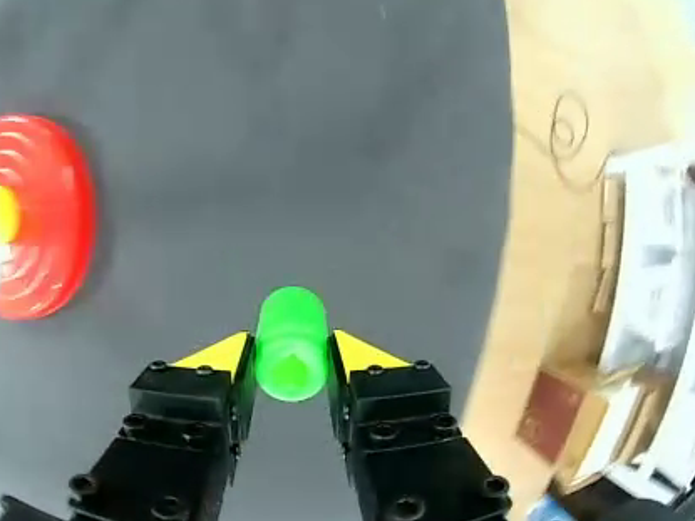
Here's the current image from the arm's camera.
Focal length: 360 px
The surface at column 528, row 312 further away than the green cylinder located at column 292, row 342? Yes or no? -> yes
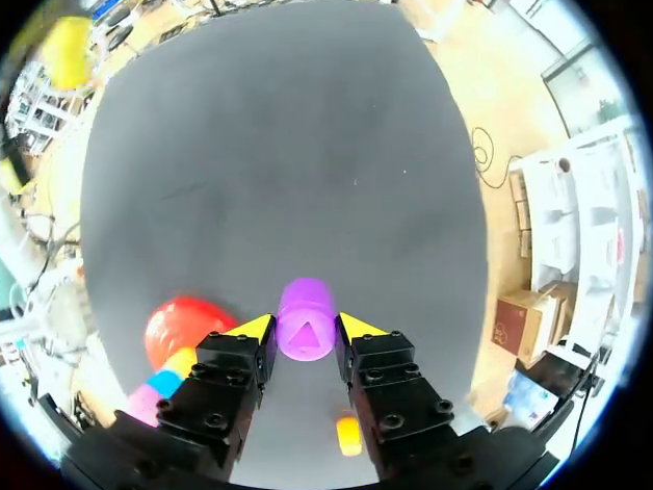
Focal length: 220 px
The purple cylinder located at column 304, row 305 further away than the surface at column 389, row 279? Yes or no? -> no
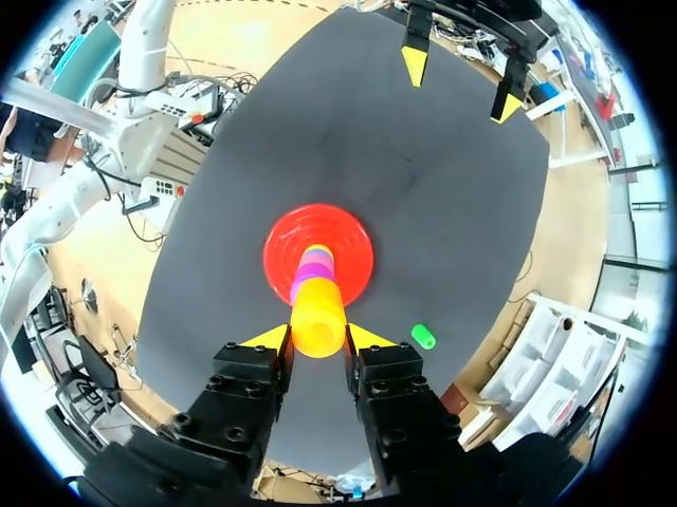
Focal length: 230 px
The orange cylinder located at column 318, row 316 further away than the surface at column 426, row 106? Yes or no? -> no
